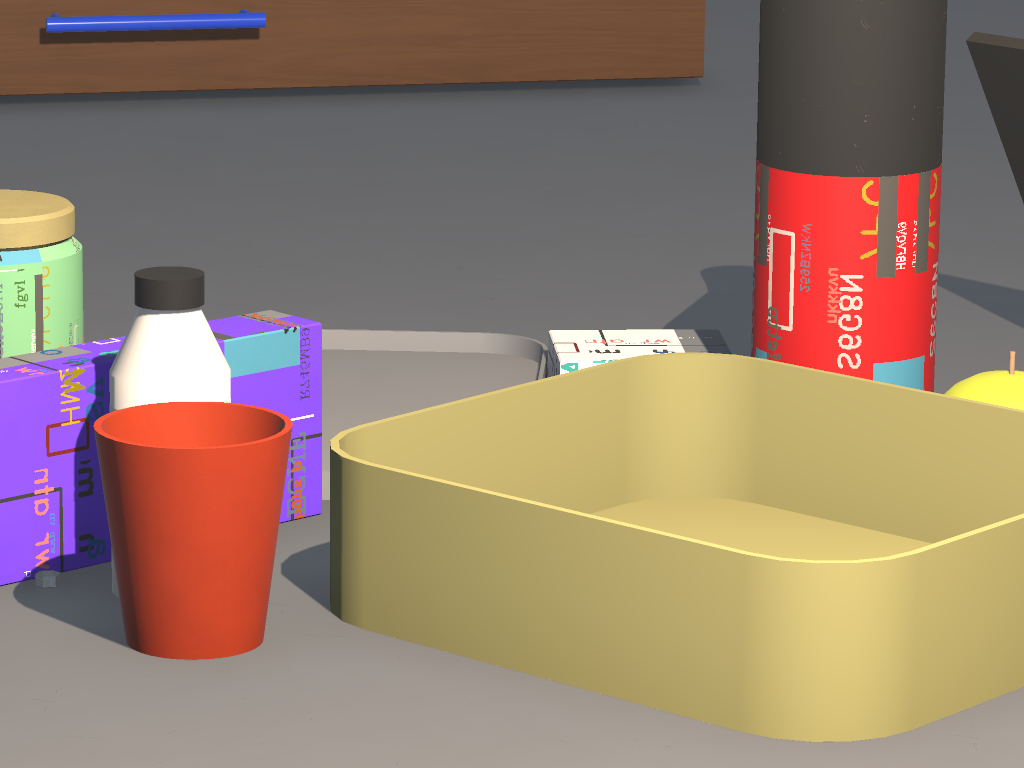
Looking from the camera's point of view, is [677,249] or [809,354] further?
[677,249]

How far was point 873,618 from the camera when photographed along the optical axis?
63.12 inches

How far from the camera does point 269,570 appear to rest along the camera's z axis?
171.7cm

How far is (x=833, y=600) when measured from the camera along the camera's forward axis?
5.242ft

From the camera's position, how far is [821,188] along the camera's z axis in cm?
193.5

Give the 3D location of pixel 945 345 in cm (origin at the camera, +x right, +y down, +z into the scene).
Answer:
(23.9, -2.1, 229.1)

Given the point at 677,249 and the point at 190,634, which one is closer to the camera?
the point at 190,634

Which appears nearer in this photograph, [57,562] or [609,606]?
[609,606]

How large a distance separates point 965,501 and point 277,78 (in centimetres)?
127.6

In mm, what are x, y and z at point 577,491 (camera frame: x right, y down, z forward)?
(30, 50, 1915)

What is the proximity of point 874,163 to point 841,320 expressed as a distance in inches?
2.99

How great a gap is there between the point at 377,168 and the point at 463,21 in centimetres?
30.9

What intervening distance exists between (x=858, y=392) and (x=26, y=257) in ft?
1.252

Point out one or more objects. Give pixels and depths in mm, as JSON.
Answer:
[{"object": "nut", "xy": [48, 579], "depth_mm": 1805}]

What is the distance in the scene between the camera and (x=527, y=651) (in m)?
1.690

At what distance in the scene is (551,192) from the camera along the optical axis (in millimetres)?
2719

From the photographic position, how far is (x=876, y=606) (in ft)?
5.258

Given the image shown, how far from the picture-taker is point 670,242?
100.87 inches
